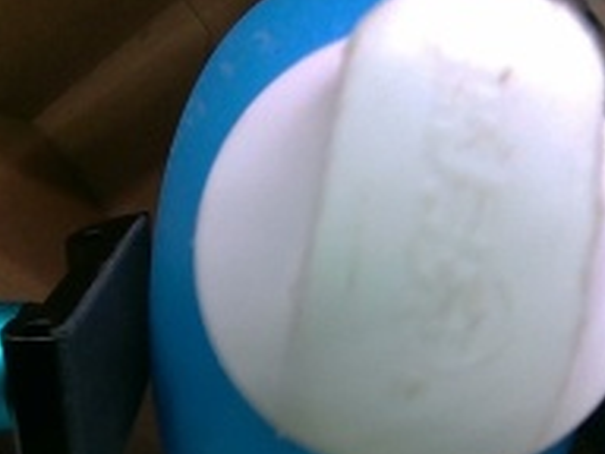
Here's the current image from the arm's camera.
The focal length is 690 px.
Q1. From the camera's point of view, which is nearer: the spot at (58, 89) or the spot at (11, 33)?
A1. That's the spot at (11, 33).

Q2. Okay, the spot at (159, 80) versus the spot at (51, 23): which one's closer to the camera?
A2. The spot at (51, 23) is closest.

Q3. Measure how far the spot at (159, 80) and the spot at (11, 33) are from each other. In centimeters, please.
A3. Just about 6.8 centimeters.

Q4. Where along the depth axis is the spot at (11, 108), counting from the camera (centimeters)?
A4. It's 21.2 centimeters away.

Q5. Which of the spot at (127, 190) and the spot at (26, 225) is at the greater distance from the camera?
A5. The spot at (127, 190), it's more distant.

